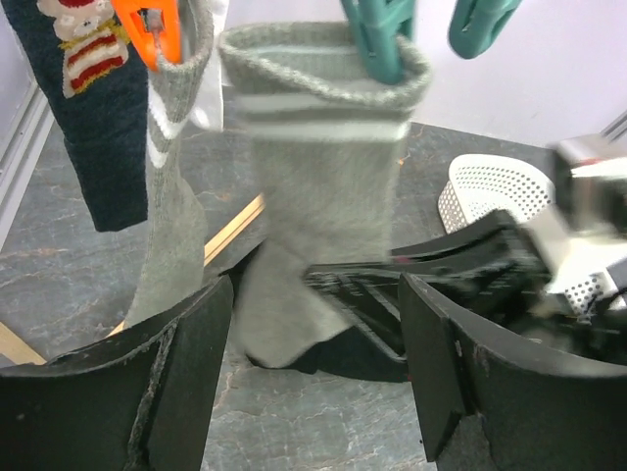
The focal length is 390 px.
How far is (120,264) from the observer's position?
49.1cm

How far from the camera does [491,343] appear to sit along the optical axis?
8.2cm

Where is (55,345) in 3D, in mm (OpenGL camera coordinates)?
(-293, -121, -422)

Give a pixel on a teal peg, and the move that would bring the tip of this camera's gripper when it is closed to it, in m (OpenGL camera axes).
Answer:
[377, 34], offset (0.027, 0.105, -0.013)

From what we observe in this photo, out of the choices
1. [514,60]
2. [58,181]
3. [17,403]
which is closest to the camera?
[17,403]

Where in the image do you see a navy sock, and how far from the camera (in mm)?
(98, 136), 229 mm

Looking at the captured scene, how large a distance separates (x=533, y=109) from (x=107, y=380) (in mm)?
985

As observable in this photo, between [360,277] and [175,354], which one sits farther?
[360,277]

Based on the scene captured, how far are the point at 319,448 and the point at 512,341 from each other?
0.424 metres

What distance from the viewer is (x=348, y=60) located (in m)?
0.182

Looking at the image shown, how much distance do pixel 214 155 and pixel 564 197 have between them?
1.777ft

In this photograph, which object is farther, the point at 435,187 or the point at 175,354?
the point at 435,187

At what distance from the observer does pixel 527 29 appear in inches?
27.05

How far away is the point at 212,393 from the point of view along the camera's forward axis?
0.399ft

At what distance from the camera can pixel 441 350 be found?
9.9 cm

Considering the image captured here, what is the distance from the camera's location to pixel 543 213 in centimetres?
20.7

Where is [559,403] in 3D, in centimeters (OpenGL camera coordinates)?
(3.2, -2.2, -5.1)

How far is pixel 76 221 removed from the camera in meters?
0.503

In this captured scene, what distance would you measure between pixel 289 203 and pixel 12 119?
0.598 metres
